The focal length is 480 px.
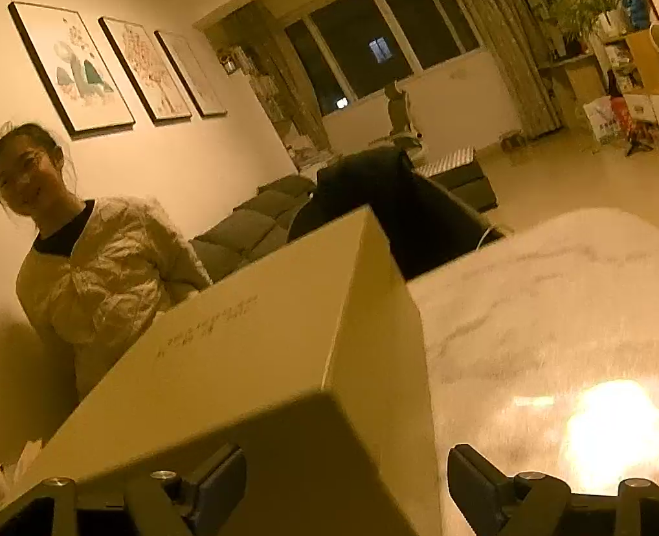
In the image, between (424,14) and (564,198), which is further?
(424,14)

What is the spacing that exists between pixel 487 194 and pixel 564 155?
103.9 centimetres

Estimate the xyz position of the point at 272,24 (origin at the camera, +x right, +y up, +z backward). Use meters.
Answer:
(-0.578, 2.433, -4.372)

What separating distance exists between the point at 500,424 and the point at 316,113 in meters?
4.771

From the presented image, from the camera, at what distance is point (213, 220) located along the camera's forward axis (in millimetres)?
2448

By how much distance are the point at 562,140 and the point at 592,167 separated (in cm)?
118.0

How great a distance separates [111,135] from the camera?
1869 mm

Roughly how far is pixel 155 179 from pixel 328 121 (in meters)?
3.030

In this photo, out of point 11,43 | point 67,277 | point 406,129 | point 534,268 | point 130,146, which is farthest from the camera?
point 406,129

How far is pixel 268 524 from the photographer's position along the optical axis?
16.7 centimetres

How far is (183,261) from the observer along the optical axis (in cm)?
106.6

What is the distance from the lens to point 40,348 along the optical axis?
1099 mm

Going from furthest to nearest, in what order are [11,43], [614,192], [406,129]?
[406,129], [614,192], [11,43]

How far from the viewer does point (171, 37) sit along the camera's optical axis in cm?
290.0

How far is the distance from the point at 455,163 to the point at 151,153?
78.70 inches

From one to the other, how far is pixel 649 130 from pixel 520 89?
183.9 centimetres

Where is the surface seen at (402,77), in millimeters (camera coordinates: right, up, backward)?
(711, 1947, -4614)

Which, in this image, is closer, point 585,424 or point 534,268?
point 585,424

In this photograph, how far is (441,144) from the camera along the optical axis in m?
4.636

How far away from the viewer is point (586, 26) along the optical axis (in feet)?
9.391

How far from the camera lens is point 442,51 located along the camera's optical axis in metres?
4.486

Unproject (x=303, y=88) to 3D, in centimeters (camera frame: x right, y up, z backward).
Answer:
(-26.4, 180.9, -463.3)

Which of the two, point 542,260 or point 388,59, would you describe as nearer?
point 542,260
